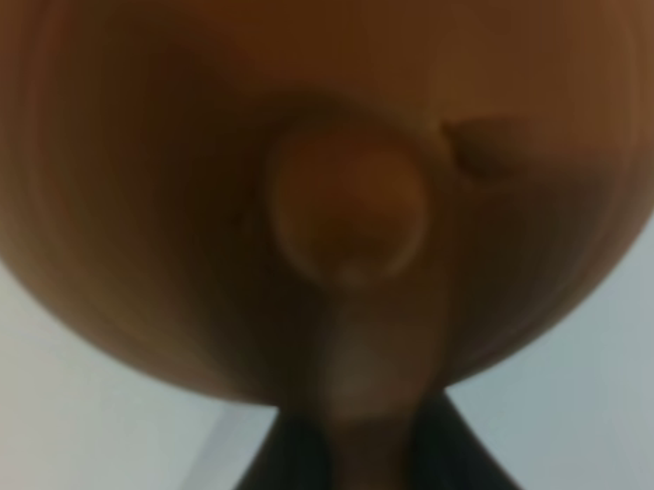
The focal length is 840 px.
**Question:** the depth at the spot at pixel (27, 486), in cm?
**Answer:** 32.6 cm.

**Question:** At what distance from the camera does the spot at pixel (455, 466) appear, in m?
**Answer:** 0.092 m.

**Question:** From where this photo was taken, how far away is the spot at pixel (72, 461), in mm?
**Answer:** 350 mm.

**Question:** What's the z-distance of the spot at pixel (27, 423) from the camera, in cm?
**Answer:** 28.4 cm.

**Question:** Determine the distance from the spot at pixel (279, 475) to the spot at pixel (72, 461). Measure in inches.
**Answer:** 11.1 in.

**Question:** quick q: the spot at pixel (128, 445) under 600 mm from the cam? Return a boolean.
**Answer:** True

